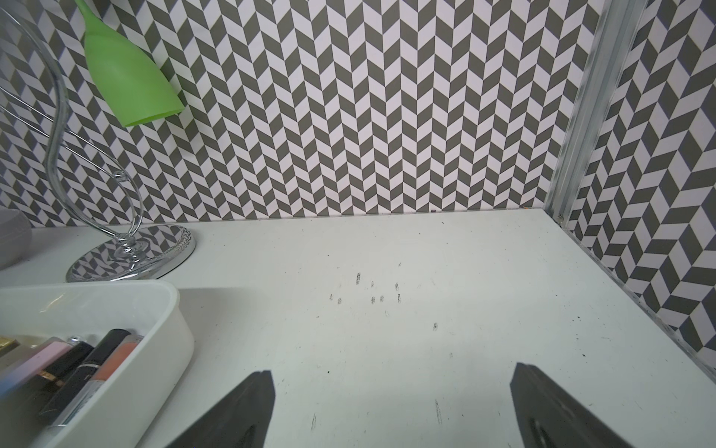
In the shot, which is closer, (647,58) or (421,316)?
(421,316)

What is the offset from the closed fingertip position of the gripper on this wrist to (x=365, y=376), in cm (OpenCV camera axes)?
(-1.2, 6.9, 13.2)

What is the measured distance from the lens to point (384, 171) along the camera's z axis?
46.5 centimetres

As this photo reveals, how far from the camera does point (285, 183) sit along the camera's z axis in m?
0.491

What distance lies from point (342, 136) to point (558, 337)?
1.320 feet

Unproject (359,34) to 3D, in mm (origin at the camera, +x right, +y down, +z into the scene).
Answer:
(-27, -280, 373)

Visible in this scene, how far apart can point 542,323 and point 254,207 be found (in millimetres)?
516

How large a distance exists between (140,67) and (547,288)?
60.3 centimetres

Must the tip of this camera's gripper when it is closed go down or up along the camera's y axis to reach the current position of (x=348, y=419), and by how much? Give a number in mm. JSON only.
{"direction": "down", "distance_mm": 87}

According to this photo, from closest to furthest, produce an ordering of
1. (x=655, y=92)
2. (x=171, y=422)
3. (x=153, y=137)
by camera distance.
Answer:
(x=171, y=422)
(x=655, y=92)
(x=153, y=137)

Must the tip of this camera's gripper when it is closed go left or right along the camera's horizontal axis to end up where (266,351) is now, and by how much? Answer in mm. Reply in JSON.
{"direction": "left", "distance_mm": 113}

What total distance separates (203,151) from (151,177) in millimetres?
127

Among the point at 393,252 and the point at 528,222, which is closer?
the point at 393,252

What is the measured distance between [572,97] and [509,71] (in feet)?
0.352

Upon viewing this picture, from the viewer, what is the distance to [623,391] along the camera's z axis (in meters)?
0.206

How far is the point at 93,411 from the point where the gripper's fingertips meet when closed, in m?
0.185

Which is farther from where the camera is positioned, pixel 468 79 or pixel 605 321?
pixel 468 79

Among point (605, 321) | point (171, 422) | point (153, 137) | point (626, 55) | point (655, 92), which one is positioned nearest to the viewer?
point (171, 422)

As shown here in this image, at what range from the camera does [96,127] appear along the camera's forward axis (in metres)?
0.442

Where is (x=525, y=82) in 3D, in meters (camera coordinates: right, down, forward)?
(0.226, -0.220, 0.385)

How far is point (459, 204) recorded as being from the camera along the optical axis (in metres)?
0.485

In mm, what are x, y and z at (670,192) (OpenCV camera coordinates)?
(339, -48, 289)

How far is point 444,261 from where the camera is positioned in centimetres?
35.1

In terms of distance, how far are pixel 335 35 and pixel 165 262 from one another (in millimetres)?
405

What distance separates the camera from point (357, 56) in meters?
0.386

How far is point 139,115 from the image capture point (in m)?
0.355

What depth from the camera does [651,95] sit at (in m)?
0.309
